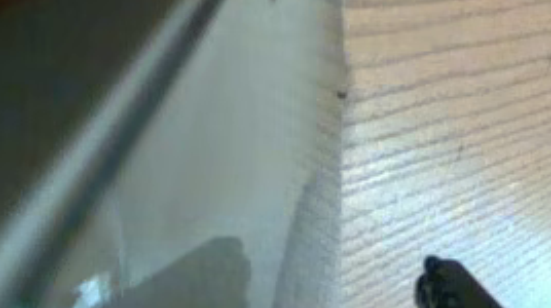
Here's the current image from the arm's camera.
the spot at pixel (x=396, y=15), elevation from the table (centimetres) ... 0.0
